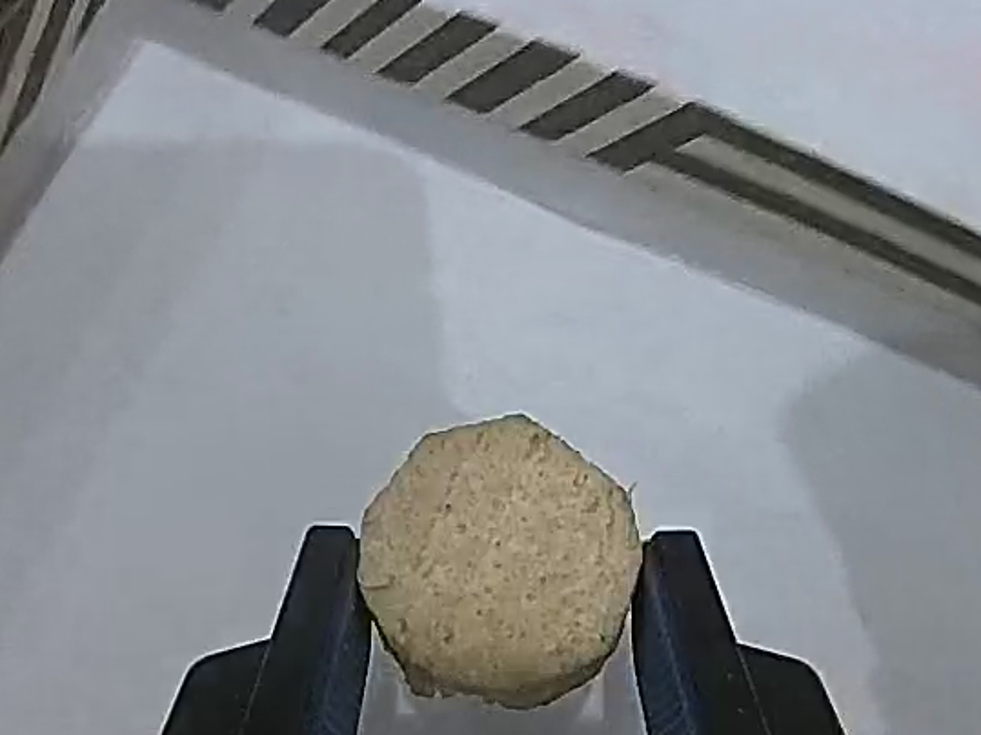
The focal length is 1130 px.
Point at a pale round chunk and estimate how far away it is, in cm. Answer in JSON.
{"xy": [494, 553], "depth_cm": 11.0}
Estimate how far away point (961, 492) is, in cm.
17.7
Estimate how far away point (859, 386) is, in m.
0.182
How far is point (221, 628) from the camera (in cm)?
15.5
